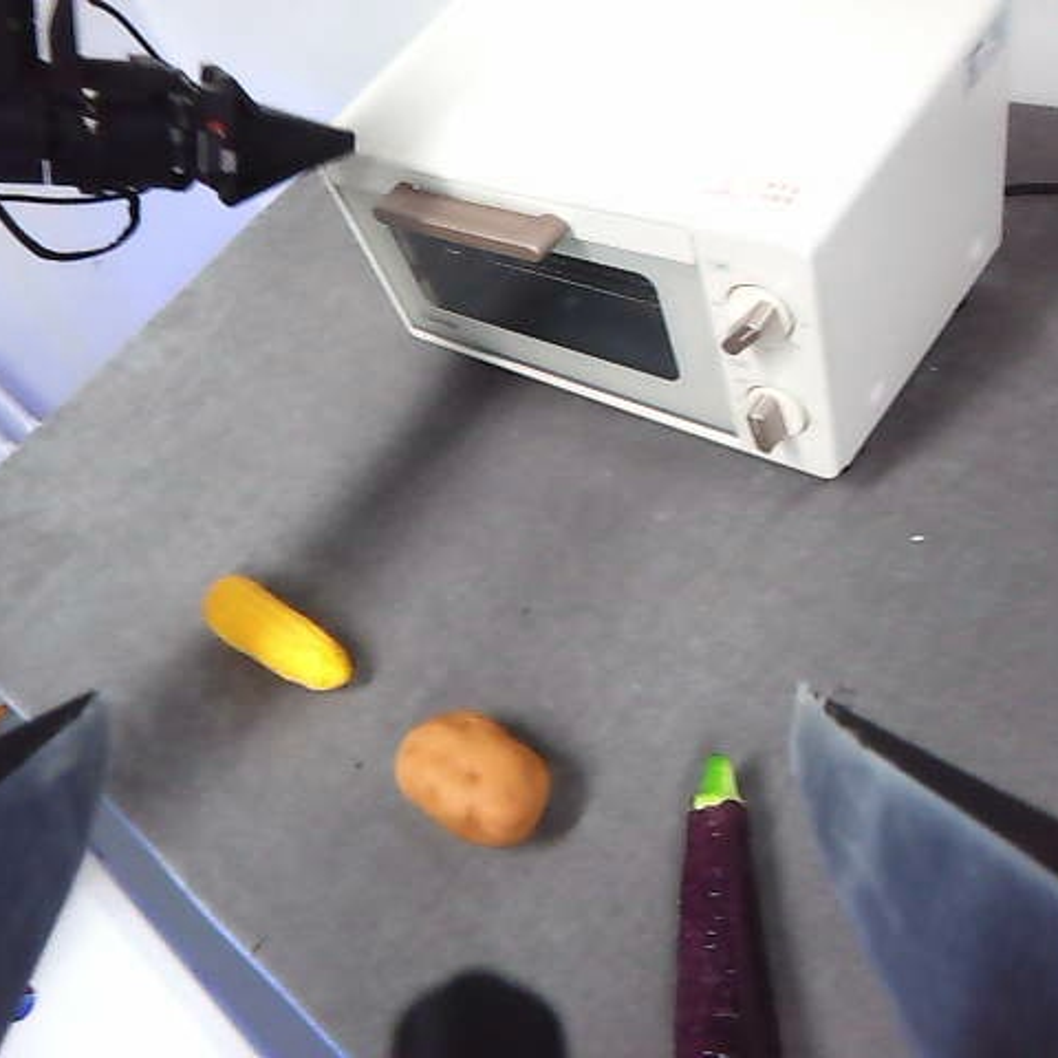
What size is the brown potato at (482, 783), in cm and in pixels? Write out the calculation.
True span: about 8.6 cm
Edges: (412, 730), (537, 825)
Apparent span = sqrt((537 - 412)^2 + (825 - 730)^2) = 157 px
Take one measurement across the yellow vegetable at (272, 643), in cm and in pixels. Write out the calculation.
True span: about 4.0 cm
Edges: (260, 661), (295, 611)
Apparent span = sqrt((295 - 260)^2 + (661 - 611)^2) = 61 px
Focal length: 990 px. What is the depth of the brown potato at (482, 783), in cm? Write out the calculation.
Distance = focal length * true span / apparent span = 990 * 8.6 / 157 = 54.2 cm
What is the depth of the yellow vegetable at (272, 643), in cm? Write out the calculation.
Distance = focal length * true span / apparent span = 990 * 4.0 / 61 = 64.9 cm
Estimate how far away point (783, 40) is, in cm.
53.1
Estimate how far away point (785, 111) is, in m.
0.499
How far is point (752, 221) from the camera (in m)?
0.465
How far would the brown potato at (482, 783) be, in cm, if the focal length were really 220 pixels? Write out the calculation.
Distance = focal length * true span / apparent span = 220 * 8.6 / 157 = 12.1 cm
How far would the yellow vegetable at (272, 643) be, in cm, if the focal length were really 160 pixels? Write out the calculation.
Distance = focal length * true span / apparent span = 160 * 4.0 / 61 = 10.5 cm
